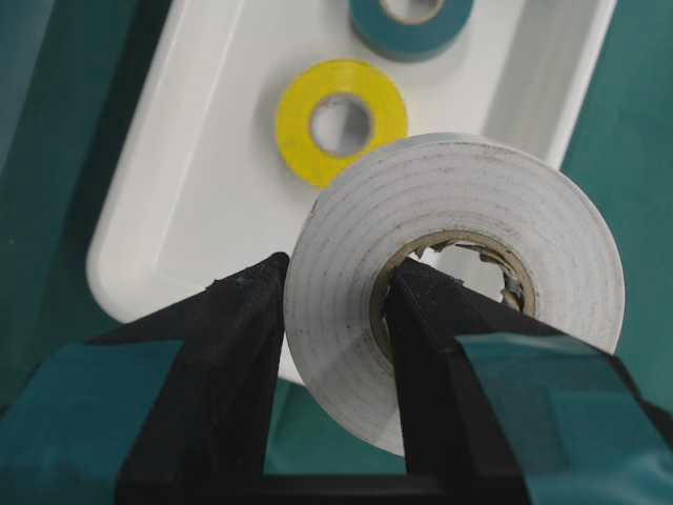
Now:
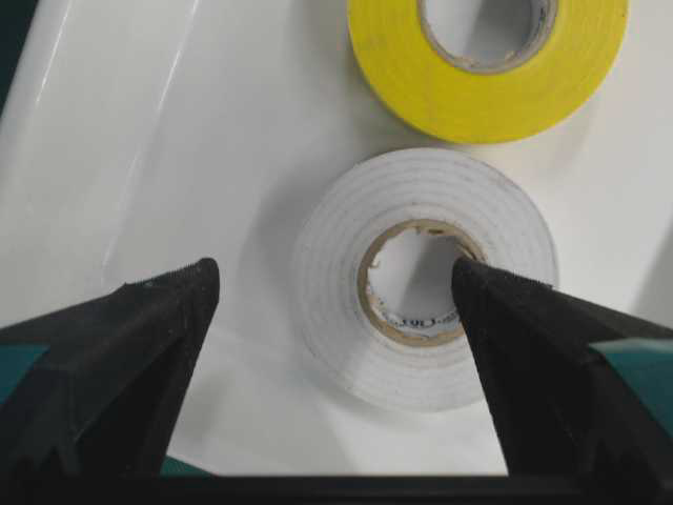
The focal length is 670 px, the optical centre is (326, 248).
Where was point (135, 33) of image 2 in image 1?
[169, 145]
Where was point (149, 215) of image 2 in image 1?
[176, 238]
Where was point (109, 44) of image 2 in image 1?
[158, 152]
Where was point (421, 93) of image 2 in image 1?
[311, 168]
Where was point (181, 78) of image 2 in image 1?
[192, 166]
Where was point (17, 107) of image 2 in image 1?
[118, 183]
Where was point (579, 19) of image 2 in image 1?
[385, 130]
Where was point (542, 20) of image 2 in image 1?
[368, 131]
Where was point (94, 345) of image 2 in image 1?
on the gripper
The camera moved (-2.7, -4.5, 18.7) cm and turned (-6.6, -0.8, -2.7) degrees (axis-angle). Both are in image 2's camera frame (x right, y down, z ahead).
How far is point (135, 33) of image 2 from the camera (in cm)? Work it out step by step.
In image 1: (169, 145)
Lens distortion: small
Corrected for the turn = (169, 145) rotated by (6.6, 0.8, 2.7) degrees = (182, 57)
Parallax in x = 182 − 135 = 47 px
Pixels from centre = 182 − 326 = -144 px
Depth = (focal length × move right − pixels from centre × move ahead) ÷ parallax = (670 × (-2.7) − (-144) × 18.7) ÷ 47 = (-1809 − (-2692.8)) ÷ 47 = 883.8 ÷ 47 = 18.8 cm
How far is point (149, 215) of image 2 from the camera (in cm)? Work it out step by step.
In image 1: (176, 238)
Lens distortion: small
Corrected for the turn = (176, 238) rotated by (6.6, 0.8, 2.7) degrees = (187, 154)
Parallax in y = 154 − 215 = -61 px
Pixels from centre = 154 − 248 = -94 px
Depth = (focal length × move down − pixels from centre × move ahead) ÷ parallax = (670 × (-4.5) − (-94) × 18.7) ÷ (-61) = (-3015 − (-1757.8)) ÷ (-61) = -1257.2 ÷ (-61) = 20.6 cm
